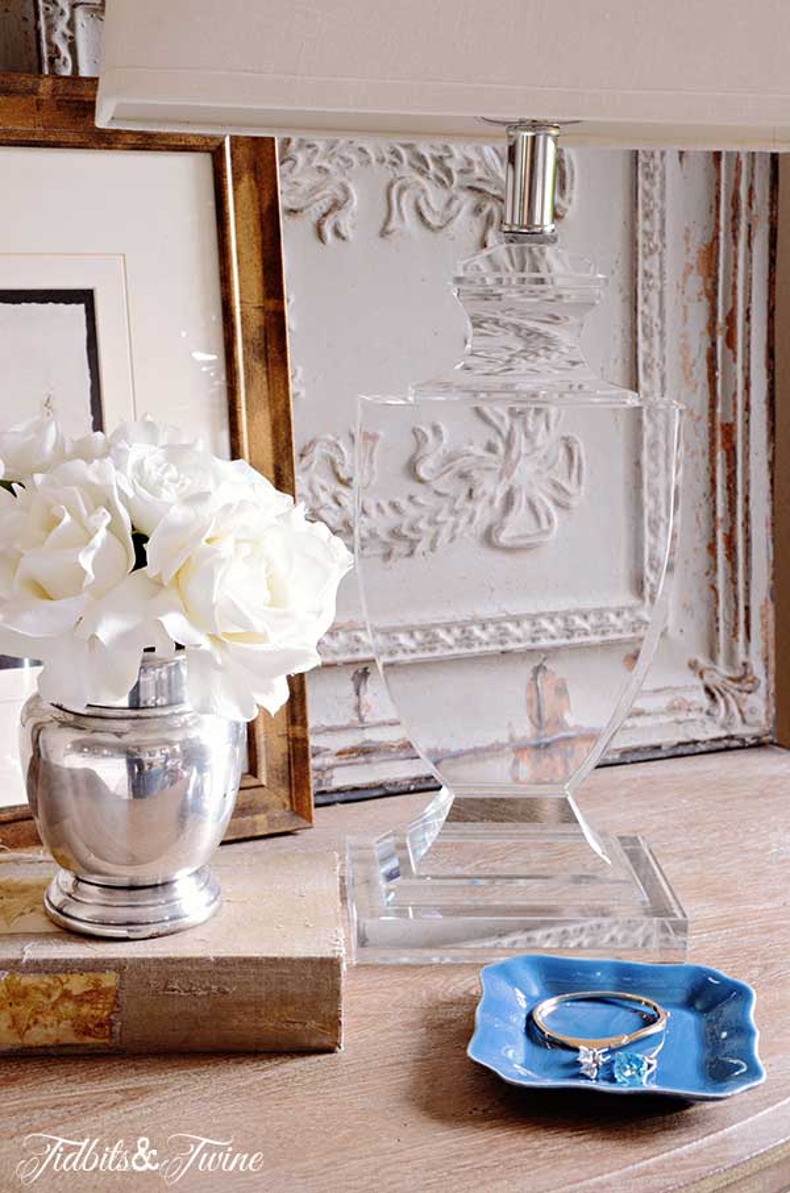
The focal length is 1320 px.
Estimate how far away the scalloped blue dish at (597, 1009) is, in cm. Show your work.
Edge pixels: (475, 1019), (759, 1038)
True size ≈ 14.5 cm
Size in the image = √((759 - 475)² + (1038 - 1019)²) = 285 px
Depth = focal length × true size / size in the image = 1320 × 14.5 / 285 = 67.2 cm
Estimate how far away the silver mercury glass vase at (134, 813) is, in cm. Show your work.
Edge pixels: (148, 652), (148, 938)
True size ≈ 15.0 cm
Size in the image = 938 - 652 = 286 px
Depth = focal length × true size / size in the image = 1320 × 15.0 / 286 = 69.2 cm
